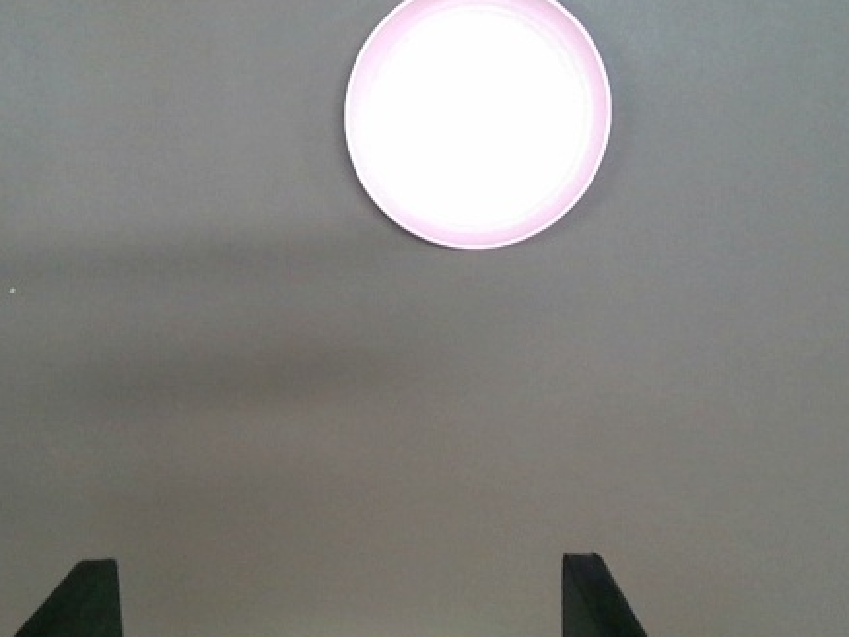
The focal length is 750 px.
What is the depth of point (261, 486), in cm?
65.6
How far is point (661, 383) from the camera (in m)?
0.618
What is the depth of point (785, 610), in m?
0.661
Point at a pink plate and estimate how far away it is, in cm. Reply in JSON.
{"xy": [476, 111], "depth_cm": 56.6}
